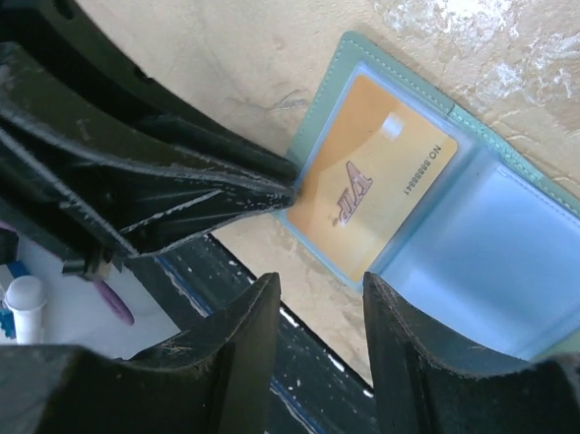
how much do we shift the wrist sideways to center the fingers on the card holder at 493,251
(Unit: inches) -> right 2.7 in
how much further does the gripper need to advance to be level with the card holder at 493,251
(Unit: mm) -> 11 mm
